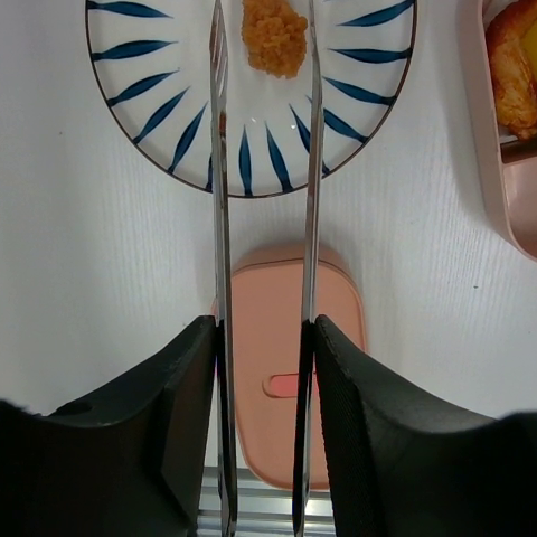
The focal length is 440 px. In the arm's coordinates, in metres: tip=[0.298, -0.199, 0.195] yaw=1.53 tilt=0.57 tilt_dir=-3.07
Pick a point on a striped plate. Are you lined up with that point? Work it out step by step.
Striped plate: at (148, 44)
Going straight down, the gripper lands at: (283, 220)
Gap right in the image ≈ -0.088 m
Gap up in the image ≈ 0.119 m
Image right, in the arm's axes = (cos(yaw), sin(yaw)) = (cos(1.53), sin(1.53)) = (0.041, 0.999)
Image up, in the arm's axes = (-sin(yaw), cos(yaw)) = (-0.999, 0.041)
Move = gap right * image right + gap up * image up = -0.088 * (0.041, 0.999) + 0.119 * (-0.999, 0.041) = (-0.122, -0.083) m
Goal = tip + move = (0.298, -0.199) + (-0.122, -0.083) = (0.176, -0.282) m
Distance to move = sqrt((-0.122)^2 + (-0.083)^2) = 0.148 m
Lined up (within 0.02 m)? 0.148 >= 0.02, so no
